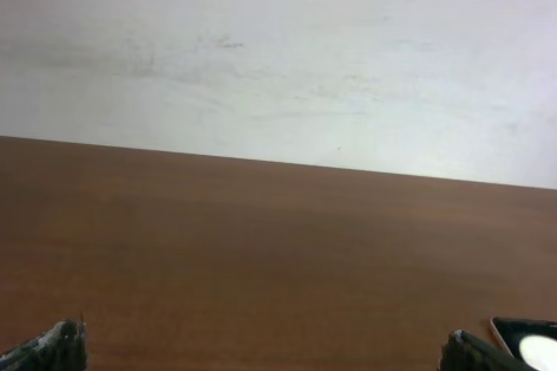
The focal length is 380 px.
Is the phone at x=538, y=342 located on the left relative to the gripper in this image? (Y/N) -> N
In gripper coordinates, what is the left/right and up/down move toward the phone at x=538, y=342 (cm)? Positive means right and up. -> [23.8, -17.8]
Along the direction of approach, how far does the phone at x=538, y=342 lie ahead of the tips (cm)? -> 18.2
